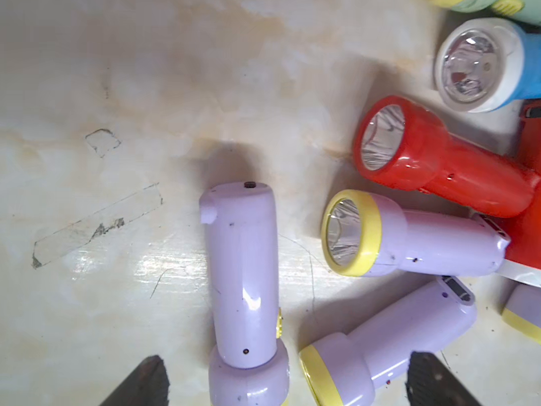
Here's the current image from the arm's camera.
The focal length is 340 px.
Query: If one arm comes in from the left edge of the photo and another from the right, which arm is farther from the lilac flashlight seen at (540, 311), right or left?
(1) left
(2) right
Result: 1
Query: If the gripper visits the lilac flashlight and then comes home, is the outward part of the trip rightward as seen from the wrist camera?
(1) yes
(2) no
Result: 1
